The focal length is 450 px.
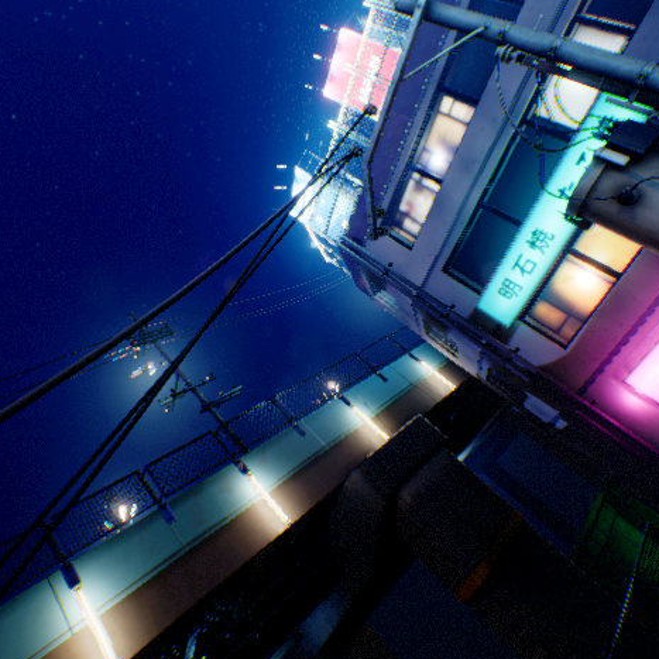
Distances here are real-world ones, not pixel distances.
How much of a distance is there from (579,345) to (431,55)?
10259mm

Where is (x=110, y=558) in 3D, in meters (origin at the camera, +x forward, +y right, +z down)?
(11.44, -5.36, 5.51)

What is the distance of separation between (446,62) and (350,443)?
13.2 m

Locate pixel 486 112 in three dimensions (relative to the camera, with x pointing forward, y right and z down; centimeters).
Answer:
(1359, 485, -678)

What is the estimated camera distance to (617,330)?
13.4 meters

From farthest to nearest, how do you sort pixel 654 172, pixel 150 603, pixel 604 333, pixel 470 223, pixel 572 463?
pixel 572 463
pixel 470 223
pixel 604 333
pixel 150 603
pixel 654 172

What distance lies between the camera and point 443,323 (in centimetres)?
1694

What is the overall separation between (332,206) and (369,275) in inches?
162

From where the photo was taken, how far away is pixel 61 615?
1031 cm

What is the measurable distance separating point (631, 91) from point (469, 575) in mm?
13214

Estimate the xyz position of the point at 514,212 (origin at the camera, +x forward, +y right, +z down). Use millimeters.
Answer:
(14686, 6011, -3888)

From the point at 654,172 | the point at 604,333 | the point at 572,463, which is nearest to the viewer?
the point at 654,172

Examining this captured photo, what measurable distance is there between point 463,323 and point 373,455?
5.41 m

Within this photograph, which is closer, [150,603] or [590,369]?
[150,603]

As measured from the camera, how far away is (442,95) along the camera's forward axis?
1486 cm

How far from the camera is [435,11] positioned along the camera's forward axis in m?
4.67

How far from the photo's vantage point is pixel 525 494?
192 ft

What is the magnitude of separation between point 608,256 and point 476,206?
13.3ft

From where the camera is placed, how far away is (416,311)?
1778 centimetres

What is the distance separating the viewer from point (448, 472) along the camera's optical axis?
1594 cm

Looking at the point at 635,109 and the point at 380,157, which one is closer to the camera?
the point at 635,109

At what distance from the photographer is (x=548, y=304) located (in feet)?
49.0
